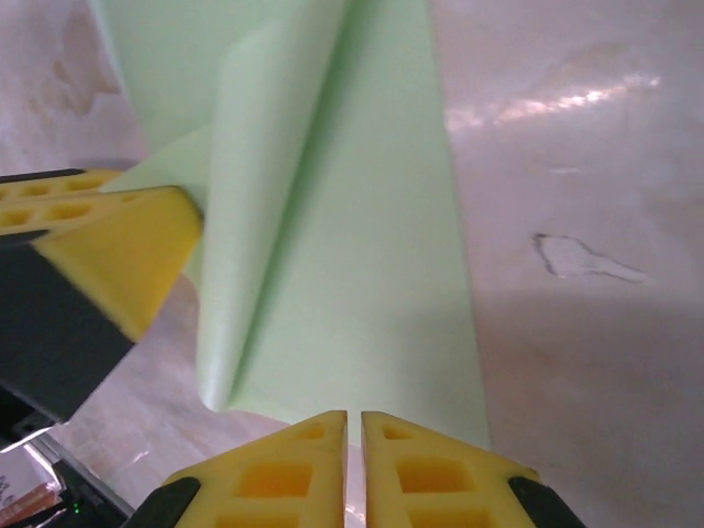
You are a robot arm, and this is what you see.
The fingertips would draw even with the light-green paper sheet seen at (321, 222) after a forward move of 2.7 cm.
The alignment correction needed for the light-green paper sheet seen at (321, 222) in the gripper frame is 0.8 cm left and 3.8 cm up.
